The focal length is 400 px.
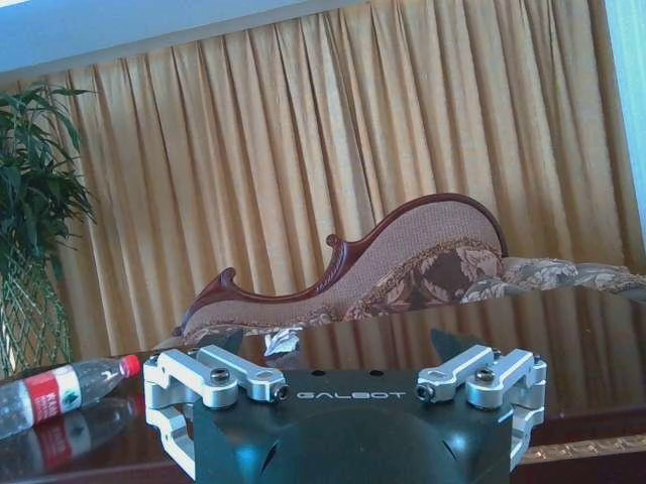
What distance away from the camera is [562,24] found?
2.371 m

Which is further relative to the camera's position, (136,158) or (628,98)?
(136,158)

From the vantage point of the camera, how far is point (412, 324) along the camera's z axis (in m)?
0.673

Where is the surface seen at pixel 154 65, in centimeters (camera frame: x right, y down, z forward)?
(-106.6, -117.2, 256.1)

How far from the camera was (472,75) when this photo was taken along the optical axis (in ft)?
7.888

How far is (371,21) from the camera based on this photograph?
2463 mm

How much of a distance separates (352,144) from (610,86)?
5.117ft

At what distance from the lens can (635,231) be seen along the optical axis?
233.6 centimetres

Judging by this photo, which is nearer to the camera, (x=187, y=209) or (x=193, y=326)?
(x=193, y=326)

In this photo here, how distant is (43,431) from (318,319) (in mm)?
1348

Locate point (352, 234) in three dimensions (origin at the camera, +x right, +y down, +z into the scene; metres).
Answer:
(0.212, -0.059, 2.424)

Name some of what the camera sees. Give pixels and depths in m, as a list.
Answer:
- paper [283, 343]: 0.654 m
- bottle [62, 395]: 0.524 m

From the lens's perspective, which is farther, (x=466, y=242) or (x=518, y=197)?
(x=518, y=197)

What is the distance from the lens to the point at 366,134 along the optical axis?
2464mm

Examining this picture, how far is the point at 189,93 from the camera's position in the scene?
2551mm

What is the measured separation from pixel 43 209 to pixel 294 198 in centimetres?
134.7

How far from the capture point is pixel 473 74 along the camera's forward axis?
7.914 feet

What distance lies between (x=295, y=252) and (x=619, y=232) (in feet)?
6.457
